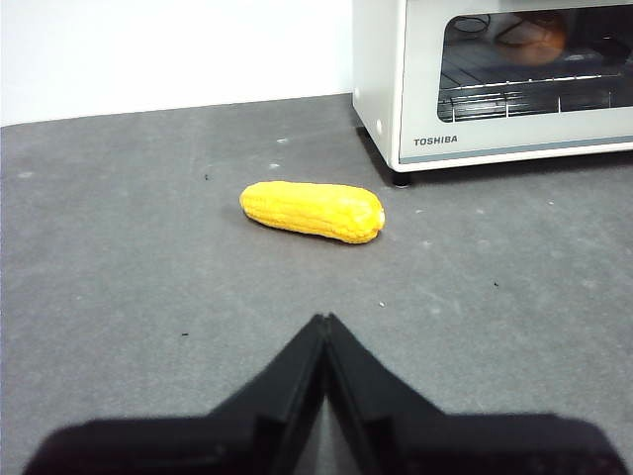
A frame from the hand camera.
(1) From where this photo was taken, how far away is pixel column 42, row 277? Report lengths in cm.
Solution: 35.2 centimeters.
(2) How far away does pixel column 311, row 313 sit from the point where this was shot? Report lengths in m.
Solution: 0.306 meters.
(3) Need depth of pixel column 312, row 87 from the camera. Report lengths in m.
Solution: 0.732 meters.
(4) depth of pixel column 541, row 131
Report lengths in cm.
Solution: 42.4 centimeters.
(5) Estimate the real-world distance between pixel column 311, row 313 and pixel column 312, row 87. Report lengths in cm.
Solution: 51.9 centimeters.
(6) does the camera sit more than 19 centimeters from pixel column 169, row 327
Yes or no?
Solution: Yes.
